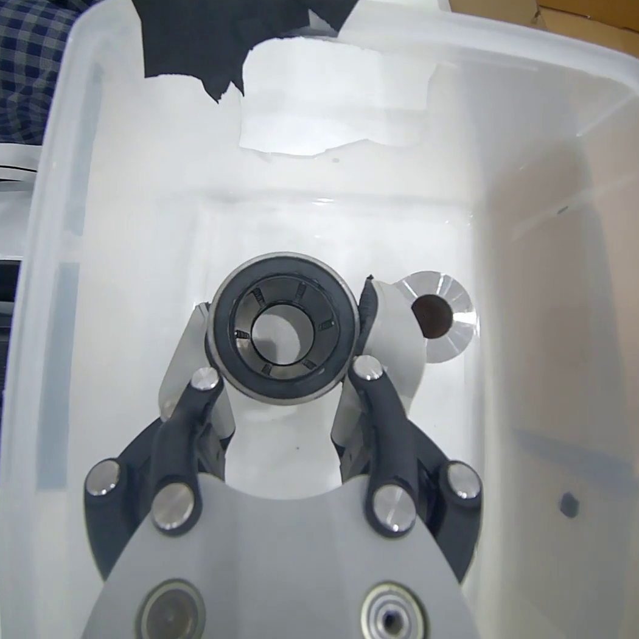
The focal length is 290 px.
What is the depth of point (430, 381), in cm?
16.0
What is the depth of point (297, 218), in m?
0.169
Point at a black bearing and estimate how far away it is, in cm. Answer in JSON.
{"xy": [282, 269], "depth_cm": 10.6}
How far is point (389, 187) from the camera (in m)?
0.161
